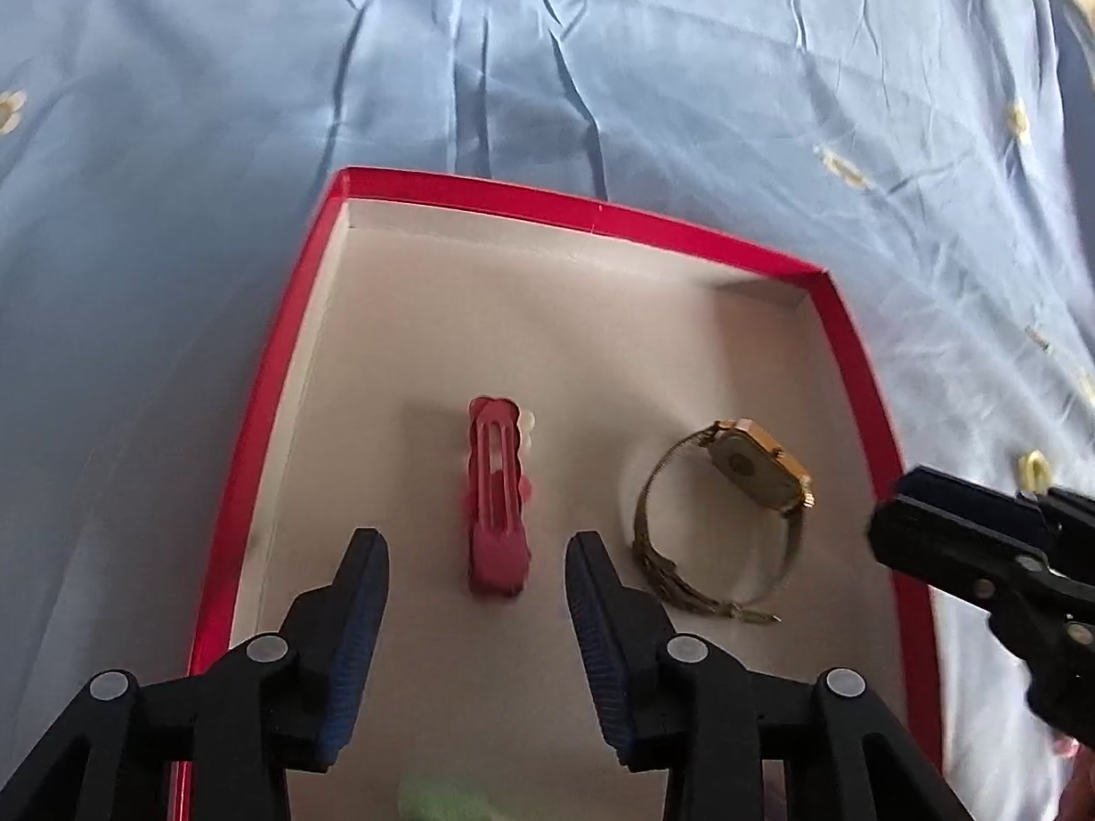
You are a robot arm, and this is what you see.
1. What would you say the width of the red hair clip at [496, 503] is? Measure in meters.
0.017 meters.
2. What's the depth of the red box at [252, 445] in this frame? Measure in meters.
0.127 meters.
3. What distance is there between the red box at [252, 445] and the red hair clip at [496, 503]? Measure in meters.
0.065 meters.
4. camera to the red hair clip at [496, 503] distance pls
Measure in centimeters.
14.5 centimeters.
